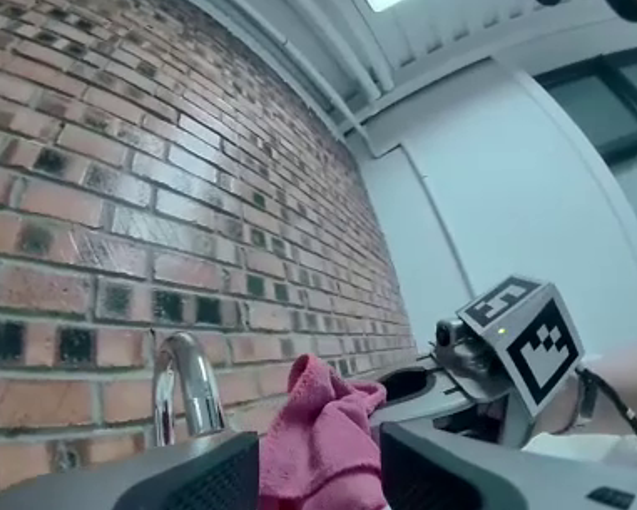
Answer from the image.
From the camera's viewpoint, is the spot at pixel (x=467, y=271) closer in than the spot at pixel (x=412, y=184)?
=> yes
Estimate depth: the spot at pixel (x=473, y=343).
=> ~16.5 centimeters
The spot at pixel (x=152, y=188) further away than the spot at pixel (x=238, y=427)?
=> yes
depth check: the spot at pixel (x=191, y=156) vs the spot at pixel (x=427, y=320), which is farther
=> the spot at pixel (x=427, y=320)
